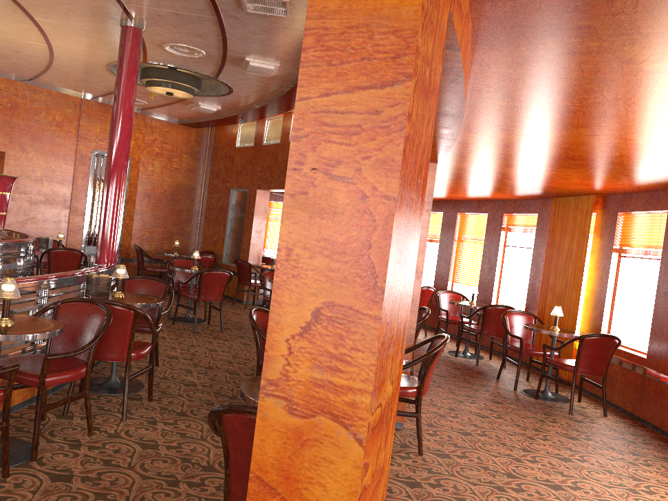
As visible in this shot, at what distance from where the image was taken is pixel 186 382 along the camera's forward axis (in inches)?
206

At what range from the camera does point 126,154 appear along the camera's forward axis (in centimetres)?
592

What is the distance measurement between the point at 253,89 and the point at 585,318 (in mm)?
5051

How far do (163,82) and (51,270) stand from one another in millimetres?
2875

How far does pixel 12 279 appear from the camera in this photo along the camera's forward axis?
325 cm

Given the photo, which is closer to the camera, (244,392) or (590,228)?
(244,392)

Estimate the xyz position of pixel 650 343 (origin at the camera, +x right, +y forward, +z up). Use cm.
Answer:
(304, 585, -89)

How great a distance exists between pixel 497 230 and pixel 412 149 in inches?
320

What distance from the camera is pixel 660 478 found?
4.29m

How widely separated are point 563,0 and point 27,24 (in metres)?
6.16

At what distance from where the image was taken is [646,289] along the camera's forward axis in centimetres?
618

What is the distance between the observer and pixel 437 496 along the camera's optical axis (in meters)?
3.49

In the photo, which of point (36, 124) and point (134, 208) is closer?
point (36, 124)

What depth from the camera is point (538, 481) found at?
12.9 ft

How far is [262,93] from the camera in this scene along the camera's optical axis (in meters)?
8.31

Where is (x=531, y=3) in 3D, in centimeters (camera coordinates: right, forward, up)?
(65, 201, 81)

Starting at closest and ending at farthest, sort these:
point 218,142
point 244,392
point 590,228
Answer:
1. point 244,392
2. point 590,228
3. point 218,142

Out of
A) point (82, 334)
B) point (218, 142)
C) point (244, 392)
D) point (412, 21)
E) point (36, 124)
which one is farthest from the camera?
point (218, 142)

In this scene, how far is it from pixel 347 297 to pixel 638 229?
5.88 m

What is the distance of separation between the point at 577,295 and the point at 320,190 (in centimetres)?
645

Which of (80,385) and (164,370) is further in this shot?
(164,370)

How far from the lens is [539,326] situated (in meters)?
6.54

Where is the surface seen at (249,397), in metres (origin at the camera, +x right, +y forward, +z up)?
(-0.34, 2.47, -0.60)
